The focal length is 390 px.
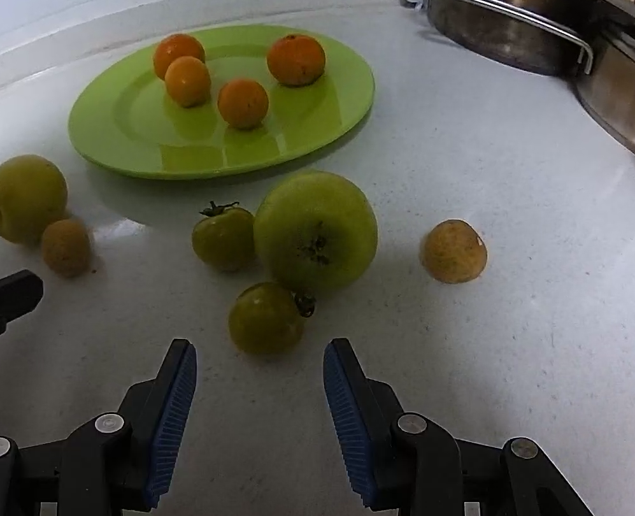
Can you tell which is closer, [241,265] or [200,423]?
[200,423]

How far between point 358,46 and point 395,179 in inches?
7.70

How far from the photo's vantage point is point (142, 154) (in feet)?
0.671

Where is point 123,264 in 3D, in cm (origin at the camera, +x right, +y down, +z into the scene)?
(-9.4, 0.4, 17.4)

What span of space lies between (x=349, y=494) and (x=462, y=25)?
0.409m

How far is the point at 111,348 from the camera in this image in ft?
0.484

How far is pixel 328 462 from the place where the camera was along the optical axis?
12.7cm

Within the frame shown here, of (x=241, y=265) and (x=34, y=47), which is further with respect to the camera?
(x=34, y=47)

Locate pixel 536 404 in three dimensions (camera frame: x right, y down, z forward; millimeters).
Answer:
(95, 61, 140)

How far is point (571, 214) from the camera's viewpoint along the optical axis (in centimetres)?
20.9

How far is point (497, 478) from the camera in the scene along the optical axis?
0.067 m

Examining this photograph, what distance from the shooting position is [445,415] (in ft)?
0.454

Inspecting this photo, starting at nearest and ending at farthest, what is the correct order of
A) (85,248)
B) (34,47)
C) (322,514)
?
(322,514), (85,248), (34,47)

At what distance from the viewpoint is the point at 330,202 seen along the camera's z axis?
5.52 inches

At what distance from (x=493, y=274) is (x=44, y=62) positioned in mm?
470

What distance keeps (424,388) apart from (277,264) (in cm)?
7.6

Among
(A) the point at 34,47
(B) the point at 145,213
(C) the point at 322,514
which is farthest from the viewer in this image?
(A) the point at 34,47

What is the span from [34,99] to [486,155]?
0.401m

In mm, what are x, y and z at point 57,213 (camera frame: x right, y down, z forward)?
(-135, -23, 172)

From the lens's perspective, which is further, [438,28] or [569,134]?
[438,28]

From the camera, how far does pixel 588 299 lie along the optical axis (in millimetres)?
172

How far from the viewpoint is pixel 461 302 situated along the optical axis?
16.9 centimetres

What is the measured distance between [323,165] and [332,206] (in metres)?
0.089
